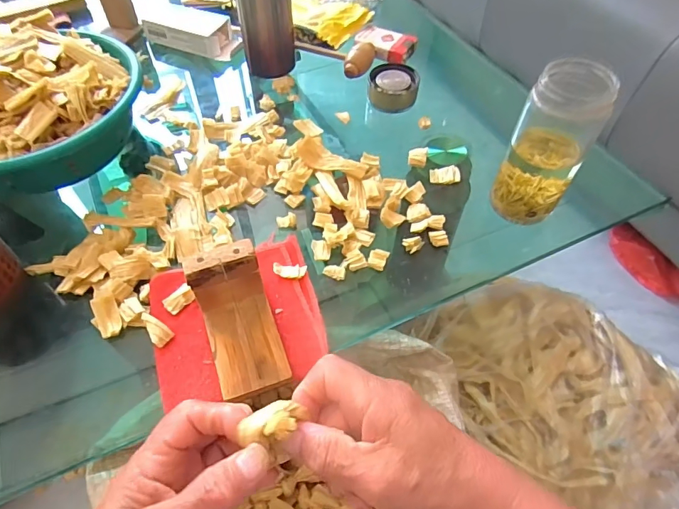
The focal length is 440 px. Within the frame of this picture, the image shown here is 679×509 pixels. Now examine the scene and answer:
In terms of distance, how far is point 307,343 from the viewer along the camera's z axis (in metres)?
0.398

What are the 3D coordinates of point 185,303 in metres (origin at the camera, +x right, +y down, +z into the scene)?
(-0.149, 0.048, 0.415)

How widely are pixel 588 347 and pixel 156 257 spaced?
27.06 inches

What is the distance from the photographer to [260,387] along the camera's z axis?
0.359m

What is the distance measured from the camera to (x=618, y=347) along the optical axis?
726 millimetres

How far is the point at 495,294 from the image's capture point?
809 millimetres

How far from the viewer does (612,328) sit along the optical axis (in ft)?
2.478

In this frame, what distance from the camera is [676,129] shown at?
76.1cm

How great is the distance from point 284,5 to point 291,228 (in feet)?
1.084

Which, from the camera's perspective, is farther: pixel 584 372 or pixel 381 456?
pixel 584 372

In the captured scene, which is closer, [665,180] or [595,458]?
[595,458]

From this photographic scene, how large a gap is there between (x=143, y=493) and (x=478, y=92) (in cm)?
116.5

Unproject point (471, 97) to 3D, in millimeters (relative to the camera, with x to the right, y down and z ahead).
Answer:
(337, -404, 1170)

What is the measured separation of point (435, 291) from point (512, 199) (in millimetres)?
330

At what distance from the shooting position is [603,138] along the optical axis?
0.875 meters

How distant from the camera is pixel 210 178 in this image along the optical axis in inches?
20.11

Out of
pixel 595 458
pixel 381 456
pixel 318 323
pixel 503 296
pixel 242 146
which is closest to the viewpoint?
pixel 381 456

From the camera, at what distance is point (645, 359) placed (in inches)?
28.61

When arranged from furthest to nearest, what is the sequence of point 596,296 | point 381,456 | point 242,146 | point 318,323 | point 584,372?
point 596,296 → point 584,372 → point 242,146 → point 318,323 → point 381,456

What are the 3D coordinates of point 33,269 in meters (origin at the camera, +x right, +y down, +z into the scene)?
(-0.319, 0.016, 0.442)

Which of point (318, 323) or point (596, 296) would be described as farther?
point (596, 296)

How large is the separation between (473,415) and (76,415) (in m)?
0.681

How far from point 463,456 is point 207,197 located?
1.281 ft
